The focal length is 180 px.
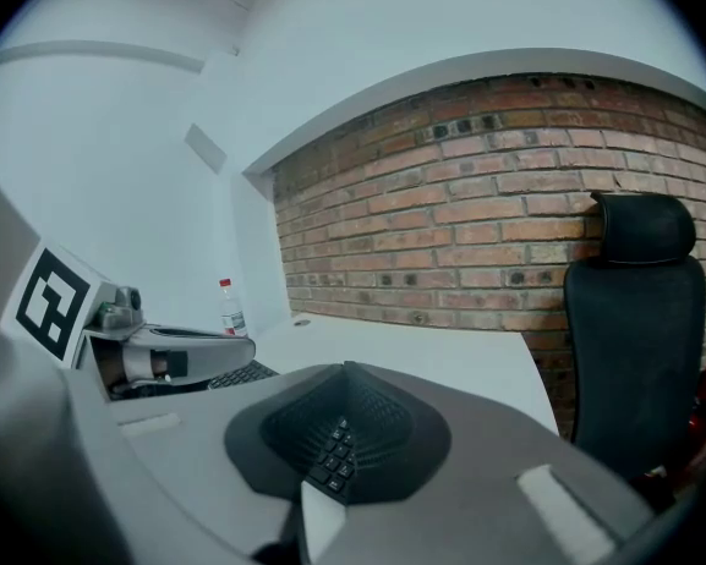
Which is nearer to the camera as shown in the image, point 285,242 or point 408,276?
point 408,276

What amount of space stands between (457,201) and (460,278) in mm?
205

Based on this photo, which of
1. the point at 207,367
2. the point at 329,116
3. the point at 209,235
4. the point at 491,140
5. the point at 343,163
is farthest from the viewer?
the point at 209,235

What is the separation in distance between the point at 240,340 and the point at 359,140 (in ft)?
2.155

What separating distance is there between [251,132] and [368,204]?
572mm

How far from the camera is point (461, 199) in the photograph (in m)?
0.421

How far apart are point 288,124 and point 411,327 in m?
0.762

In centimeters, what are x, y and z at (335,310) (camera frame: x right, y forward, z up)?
(-6.7, 71.9, -10.8)

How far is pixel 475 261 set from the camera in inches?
17.18

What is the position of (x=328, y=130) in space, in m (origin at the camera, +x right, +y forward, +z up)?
(-0.077, 0.505, 0.505)

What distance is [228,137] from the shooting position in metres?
0.578

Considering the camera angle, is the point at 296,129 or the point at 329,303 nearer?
the point at 296,129

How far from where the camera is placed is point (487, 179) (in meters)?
0.374

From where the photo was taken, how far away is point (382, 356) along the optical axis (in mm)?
433

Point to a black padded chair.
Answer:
[633,324]

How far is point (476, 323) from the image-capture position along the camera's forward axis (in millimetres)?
461

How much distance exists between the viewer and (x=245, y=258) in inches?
27.58

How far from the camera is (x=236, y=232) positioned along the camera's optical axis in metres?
0.665
